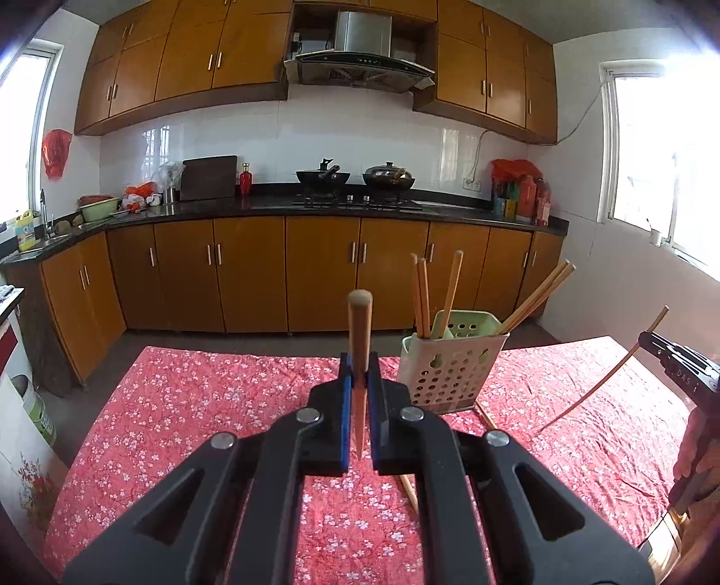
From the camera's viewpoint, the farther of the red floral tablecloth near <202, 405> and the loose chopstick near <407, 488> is the red floral tablecloth.
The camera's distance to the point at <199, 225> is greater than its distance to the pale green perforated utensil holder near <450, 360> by 35.6 inches.
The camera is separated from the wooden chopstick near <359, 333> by 3.8 inches.
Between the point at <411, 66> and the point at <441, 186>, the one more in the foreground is the point at <411, 66>.
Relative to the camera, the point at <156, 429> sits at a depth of 10.9 inches.
